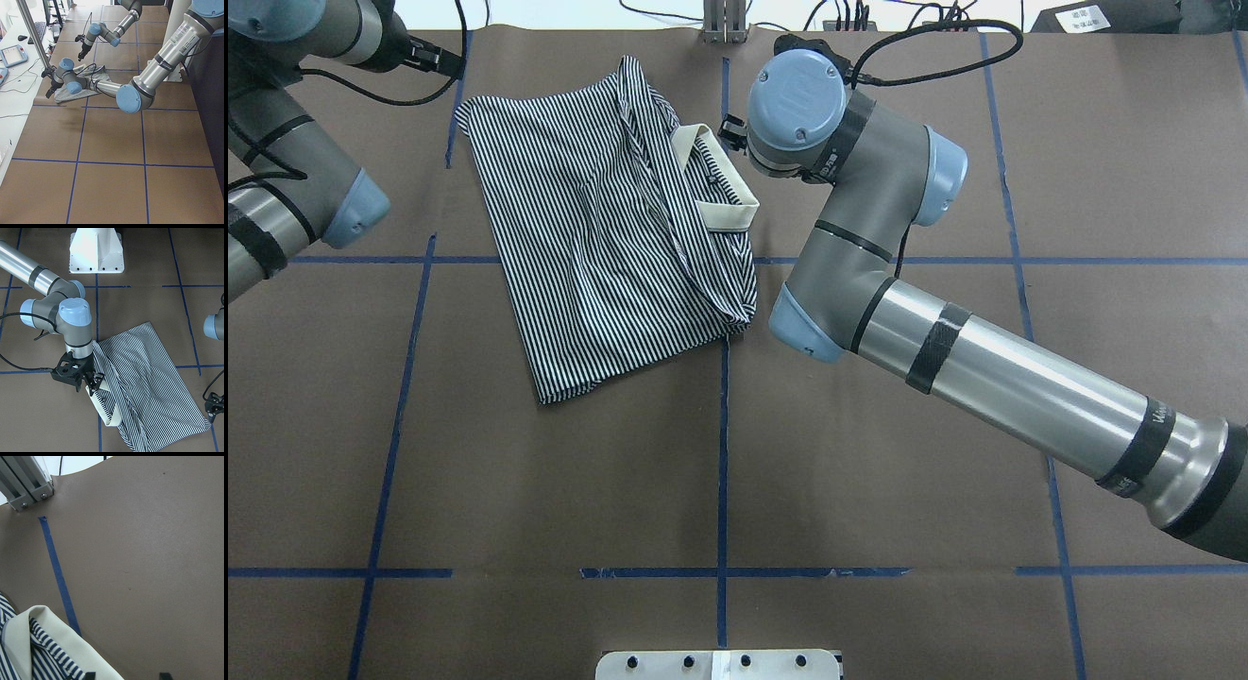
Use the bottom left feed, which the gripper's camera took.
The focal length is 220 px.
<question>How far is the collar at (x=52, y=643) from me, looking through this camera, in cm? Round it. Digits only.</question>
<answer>23</answer>
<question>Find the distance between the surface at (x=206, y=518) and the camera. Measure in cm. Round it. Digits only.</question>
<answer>26</answer>
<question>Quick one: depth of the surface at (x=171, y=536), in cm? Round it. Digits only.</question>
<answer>26</answer>
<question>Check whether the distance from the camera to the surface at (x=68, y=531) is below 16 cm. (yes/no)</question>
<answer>no</answer>
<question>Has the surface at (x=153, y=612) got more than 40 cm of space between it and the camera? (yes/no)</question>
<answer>no</answer>
